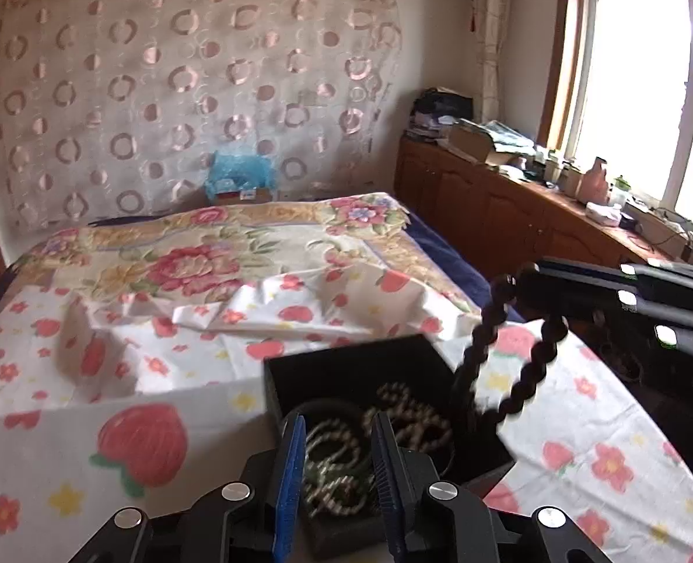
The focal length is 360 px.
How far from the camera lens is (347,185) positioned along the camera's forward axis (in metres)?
2.163

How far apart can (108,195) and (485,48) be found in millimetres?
2240

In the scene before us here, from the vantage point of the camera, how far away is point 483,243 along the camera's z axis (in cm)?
166.4

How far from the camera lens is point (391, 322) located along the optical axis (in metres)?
0.756

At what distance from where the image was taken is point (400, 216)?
134.2cm

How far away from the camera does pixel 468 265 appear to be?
114.1 cm

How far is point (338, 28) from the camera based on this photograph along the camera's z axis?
5.368 feet

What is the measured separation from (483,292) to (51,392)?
3.639 feet

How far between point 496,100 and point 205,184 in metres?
1.732

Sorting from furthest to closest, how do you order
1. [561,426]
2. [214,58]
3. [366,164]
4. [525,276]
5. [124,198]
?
[366,164]
[124,198]
[214,58]
[561,426]
[525,276]

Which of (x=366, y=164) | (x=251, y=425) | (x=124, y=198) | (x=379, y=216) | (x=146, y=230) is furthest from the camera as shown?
(x=366, y=164)

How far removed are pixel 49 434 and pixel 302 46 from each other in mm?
2013

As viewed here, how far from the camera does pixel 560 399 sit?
302mm

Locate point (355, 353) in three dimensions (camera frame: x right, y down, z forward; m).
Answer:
(0.007, 0.051, 0.255)

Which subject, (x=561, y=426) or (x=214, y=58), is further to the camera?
(x=214, y=58)

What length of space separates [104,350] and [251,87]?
64.65 inches

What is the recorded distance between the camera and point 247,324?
74.6cm

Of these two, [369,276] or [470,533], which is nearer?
[470,533]

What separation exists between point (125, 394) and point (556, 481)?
1.915 ft

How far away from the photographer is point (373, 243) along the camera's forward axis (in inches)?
47.44

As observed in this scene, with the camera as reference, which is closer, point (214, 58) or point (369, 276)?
point (369, 276)

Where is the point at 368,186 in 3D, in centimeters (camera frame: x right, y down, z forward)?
(13.8, -60.6, 222.5)

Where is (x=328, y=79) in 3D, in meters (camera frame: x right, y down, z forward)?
(-0.095, -1.141, 1.782)
